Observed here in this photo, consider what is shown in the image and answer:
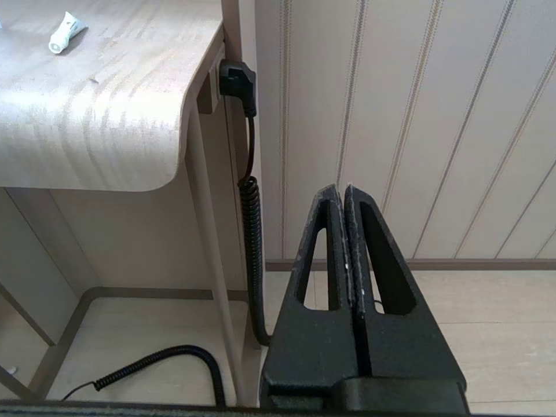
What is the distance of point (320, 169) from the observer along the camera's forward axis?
2.659 ft

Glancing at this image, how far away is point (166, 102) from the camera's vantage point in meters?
0.284

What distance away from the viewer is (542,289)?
94.2 cm

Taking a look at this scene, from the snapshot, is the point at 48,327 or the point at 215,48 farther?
the point at 48,327

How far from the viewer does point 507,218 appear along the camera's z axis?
0.893 m

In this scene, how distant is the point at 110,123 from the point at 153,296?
0.795 meters

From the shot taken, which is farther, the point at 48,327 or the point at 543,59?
the point at 48,327

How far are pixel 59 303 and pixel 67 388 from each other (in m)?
0.185

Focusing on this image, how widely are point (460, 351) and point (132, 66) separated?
89.9cm

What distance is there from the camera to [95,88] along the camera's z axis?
28.5 centimetres

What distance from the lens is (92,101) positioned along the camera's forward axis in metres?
0.282

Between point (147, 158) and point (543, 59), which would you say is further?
point (543, 59)

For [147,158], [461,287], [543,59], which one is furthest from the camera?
[461,287]

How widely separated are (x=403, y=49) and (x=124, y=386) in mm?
891

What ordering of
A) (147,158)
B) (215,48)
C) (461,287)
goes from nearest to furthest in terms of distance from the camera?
1. (147,158)
2. (215,48)
3. (461,287)

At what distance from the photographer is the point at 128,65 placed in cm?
31.1

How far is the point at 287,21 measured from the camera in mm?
604

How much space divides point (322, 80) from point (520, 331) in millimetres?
772

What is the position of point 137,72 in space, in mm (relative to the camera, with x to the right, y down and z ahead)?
(-110, -108, 306)

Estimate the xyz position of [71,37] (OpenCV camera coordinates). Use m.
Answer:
(-0.182, -0.151, 0.346)

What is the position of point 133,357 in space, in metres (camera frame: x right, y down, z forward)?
(-0.330, 0.342, 0.884)

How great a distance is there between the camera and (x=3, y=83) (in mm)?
280

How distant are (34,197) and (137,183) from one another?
0.608 metres
